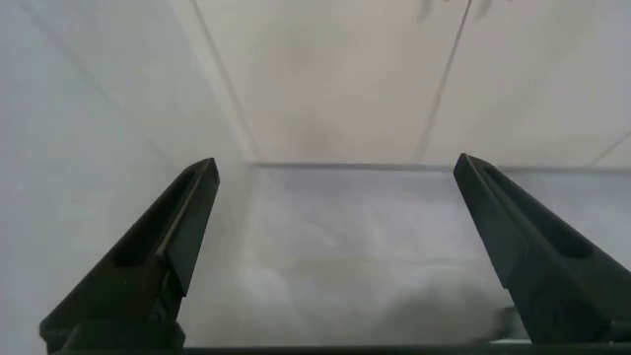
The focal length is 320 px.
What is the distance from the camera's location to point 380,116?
0.65m

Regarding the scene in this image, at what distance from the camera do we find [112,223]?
16.88 inches

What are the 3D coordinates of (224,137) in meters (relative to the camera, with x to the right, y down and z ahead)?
(-0.198, -0.098, 0.708)

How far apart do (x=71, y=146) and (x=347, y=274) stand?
2.062ft

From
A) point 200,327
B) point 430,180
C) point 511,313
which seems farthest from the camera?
point 430,180

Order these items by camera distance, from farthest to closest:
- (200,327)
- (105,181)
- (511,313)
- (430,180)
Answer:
(430,180)
(511,313)
(200,327)
(105,181)

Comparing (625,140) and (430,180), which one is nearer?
(625,140)

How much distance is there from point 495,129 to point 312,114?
0.38 metres

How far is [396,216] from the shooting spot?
0.87 m

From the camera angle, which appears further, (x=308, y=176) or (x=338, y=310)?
(x=308, y=176)

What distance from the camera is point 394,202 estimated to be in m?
0.89

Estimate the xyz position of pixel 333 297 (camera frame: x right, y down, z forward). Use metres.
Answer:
(0.048, 0.279, 0.777)

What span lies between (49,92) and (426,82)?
534 mm

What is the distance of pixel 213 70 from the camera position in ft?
1.91

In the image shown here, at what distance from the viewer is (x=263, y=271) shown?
2.708 ft

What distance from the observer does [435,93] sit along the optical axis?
582mm

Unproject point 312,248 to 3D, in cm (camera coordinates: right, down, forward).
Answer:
(-0.5, 17.6, 84.4)

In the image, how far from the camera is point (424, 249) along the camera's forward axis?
0.82m

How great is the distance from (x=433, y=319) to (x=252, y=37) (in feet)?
2.29

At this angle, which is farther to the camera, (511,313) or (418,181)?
(418,181)

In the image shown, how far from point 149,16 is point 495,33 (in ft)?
1.68

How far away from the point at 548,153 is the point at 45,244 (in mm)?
913

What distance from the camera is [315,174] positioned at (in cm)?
95.6
